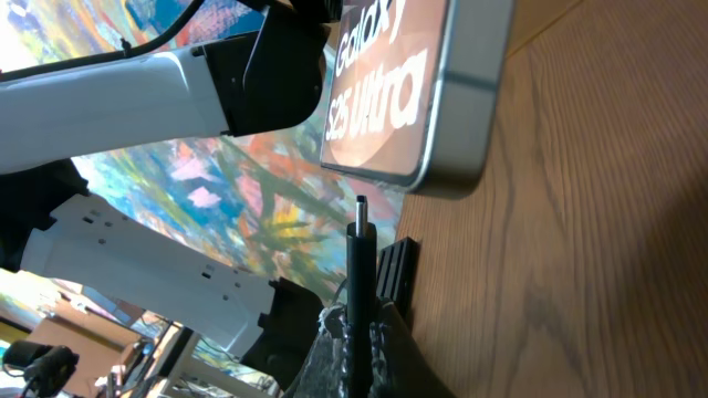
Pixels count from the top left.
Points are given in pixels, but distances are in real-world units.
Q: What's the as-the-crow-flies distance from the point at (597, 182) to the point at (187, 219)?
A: 1400 mm
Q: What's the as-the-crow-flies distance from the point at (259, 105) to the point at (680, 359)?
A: 296 mm
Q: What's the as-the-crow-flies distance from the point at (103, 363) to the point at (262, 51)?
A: 4044 mm
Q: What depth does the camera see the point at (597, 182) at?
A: 335 mm
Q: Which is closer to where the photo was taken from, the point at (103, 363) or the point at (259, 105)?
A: The point at (259, 105)
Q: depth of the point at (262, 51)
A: 200 mm
